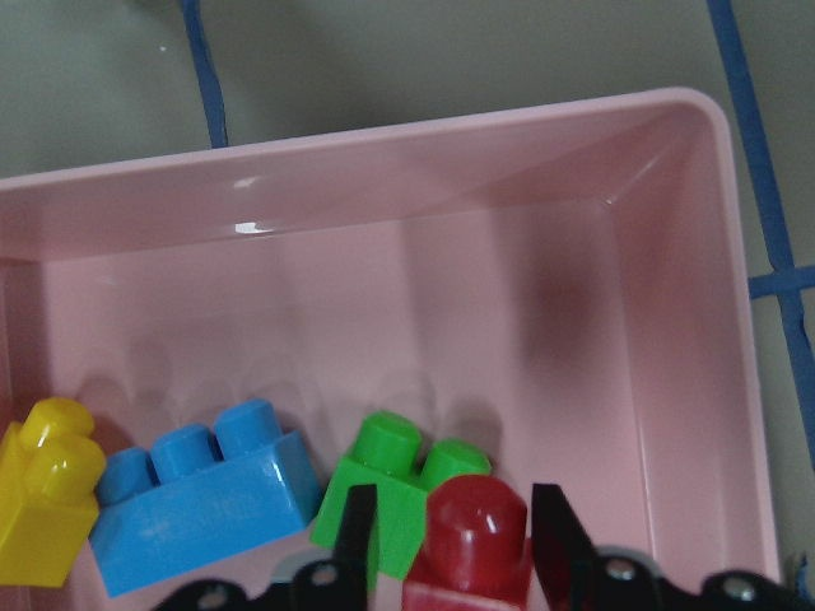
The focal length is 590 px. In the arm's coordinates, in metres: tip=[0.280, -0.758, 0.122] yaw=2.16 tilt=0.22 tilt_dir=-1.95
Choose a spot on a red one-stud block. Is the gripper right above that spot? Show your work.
Red one-stud block: at (474, 540)
Going straight down, the gripper lands at: (455, 522)
Gap right in the picture ≈ 0.005 m
Gap up in the picture ≈ -0.001 m
Picture right, in the arm's axes = (cos(yaw), sin(yaw)) = (cos(2.16), sin(2.16)) = (-0.556, 0.831)
Picture up, in the arm's axes = (-sin(yaw), cos(yaw)) = (-0.831, -0.556)
Move = gap right · picture right + gap up · picture up = 0.005 · (-0.556, 0.831) + (-0.001) · (-0.831, -0.556) = (-0.002, 0.005) m
New position = tip + move = (0.280, -0.758) + (-0.002, 0.005) = (0.278, -0.753) m
Length of the move = √((-0.002)² + 0.005²) = 0.005 m
Lined up (within 0.02 m)? 0.005 < 0.02, so yes
